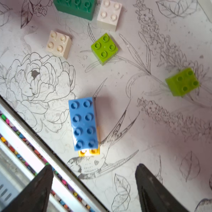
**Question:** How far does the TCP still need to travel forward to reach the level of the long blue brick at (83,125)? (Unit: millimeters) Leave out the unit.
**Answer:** 62

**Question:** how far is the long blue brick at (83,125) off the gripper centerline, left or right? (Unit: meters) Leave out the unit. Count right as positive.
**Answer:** -0.014

